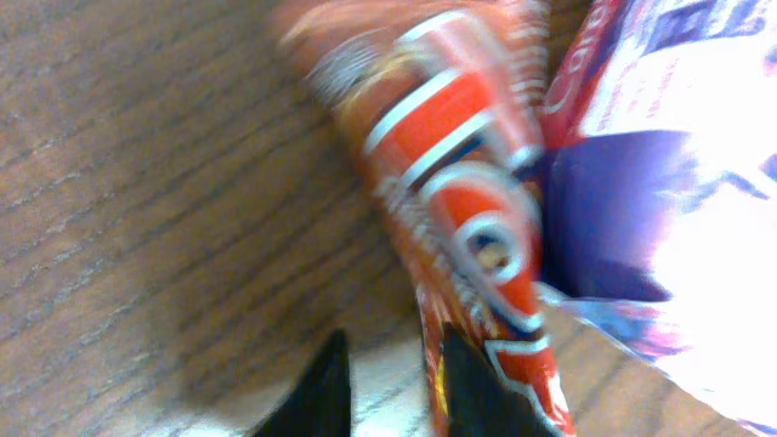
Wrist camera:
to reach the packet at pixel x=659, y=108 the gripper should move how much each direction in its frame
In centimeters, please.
Right: 4.5 centimetres, up: 6.1 centimetres and back: 0.6 centimetres

